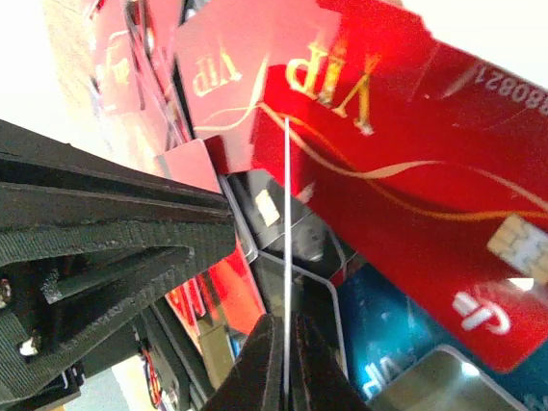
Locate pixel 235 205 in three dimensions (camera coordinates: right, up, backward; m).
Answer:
(-0.014, 0.000, -0.139)

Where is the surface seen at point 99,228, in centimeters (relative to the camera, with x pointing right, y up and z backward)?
(-4.4, -0.6, -9.5)

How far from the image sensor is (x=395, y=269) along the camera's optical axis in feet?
0.286

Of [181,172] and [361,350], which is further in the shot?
[181,172]

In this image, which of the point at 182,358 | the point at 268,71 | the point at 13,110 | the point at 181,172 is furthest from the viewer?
the point at 13,110

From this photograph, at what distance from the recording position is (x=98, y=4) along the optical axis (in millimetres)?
212

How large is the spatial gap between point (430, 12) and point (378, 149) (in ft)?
0.091

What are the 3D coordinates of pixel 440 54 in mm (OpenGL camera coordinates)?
(29, 27, -65)

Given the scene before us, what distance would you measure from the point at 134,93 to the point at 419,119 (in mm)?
159

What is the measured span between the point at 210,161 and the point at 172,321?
0.222m

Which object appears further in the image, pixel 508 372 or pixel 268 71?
pixel 268 71

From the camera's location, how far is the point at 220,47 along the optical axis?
0.118m

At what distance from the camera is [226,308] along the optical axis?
0.176m

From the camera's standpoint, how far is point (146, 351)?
360mm

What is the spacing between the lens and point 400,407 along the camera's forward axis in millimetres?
99

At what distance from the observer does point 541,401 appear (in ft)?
0.234

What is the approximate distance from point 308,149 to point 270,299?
64 mm

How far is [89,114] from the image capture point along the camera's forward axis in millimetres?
344

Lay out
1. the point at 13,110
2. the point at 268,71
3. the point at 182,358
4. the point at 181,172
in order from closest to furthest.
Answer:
1. the point at 268,71
2. the point at 181,172
3. the point at 182,358
4. the point at 13,110

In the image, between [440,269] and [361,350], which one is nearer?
[440,269]

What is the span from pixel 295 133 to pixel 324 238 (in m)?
0.030

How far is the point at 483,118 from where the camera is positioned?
63mm

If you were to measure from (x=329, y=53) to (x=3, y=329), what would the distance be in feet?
0.354
